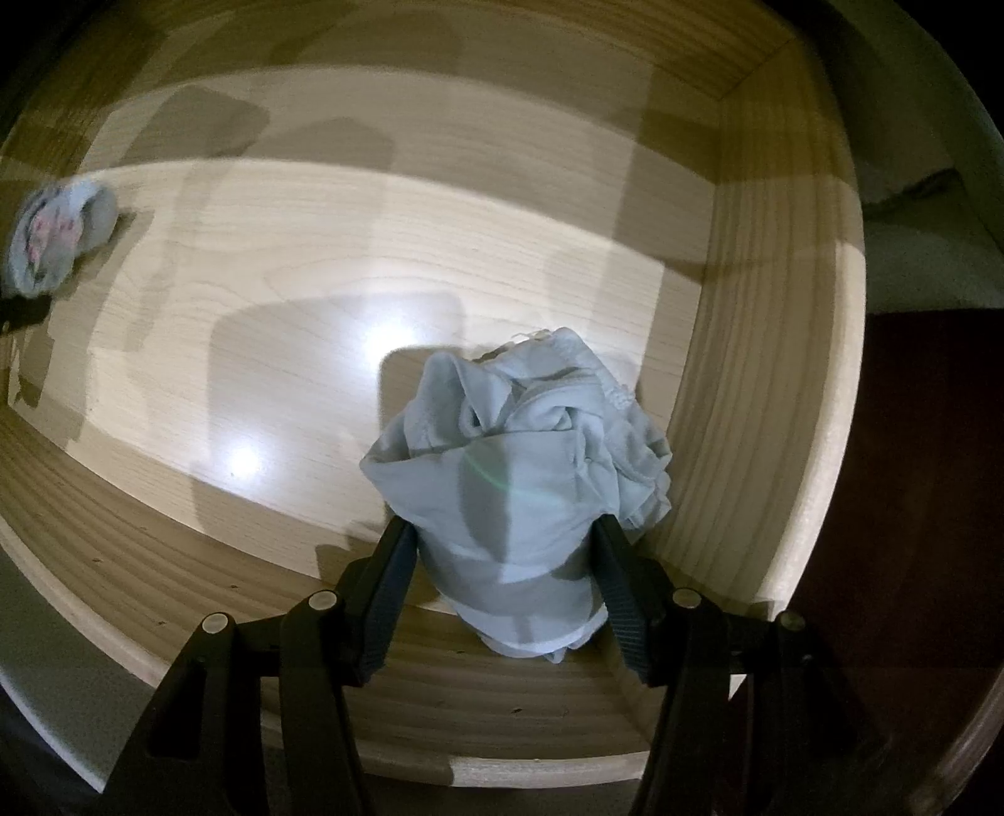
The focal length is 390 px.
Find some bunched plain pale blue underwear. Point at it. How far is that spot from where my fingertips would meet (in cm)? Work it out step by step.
Where the fingertips would meet: pixel (499, 532), depth ≈ 12.9 cm
Bunched plain pale blue underwear: pixel (521, 464), depth ≈ 9.0 cm
Ahead = object depth − fingertip depth = 9.0 − 12.9 = -3.9 cm
Right of the fingertips ≈ 0.5 cm
Down from the fingertips ≈ -2.7 cm
Total distance = √(ahead² + right² + down²) = √((-3.9)² + 0.5² + (-2.7)²) = 4.8 cm
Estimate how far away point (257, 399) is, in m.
0.13
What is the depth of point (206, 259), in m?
0.12
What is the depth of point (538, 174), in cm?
12.5
